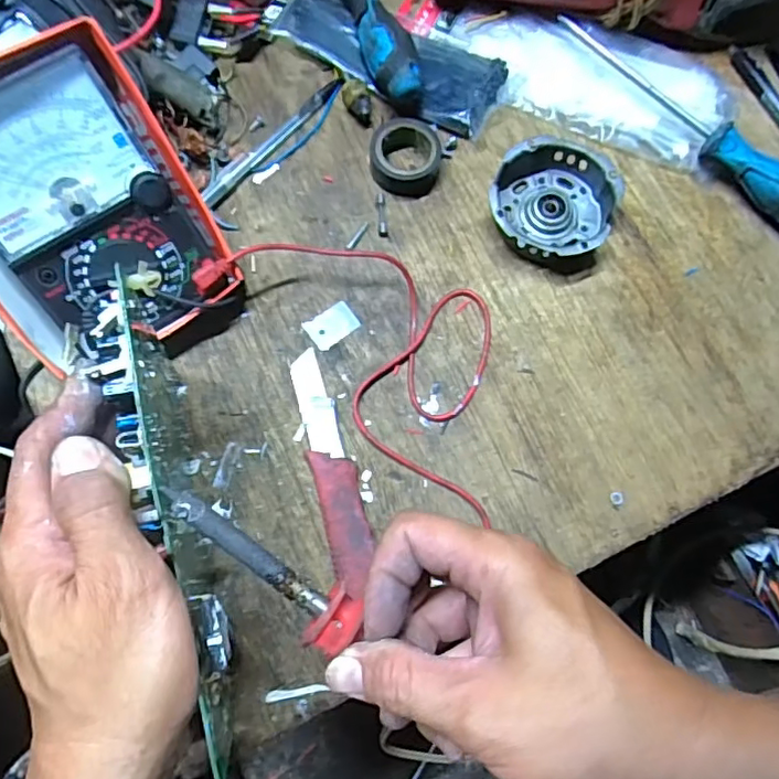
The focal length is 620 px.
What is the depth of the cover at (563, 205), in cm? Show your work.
Opposite edges: (491, 185), (610, 232)
Actual span ≈ 8.8 cm
Span in pixels = √((610 − 491)² + (232 − 185)²) = 128 px
Distance from the camera = focal length × actual span / span in pixels = 620 × 8.8 / 128 = 42.6 cm
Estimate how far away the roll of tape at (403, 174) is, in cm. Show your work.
Opposite edges: (405, 118), (405, 197)
Actual span ≈ 5.6 cm
Span in pixels = 197 − 118 = 79 px
Distance from the camera = focal length × actual span / span in pixels = 620 × 5.6 / 79 = 43.9 cm
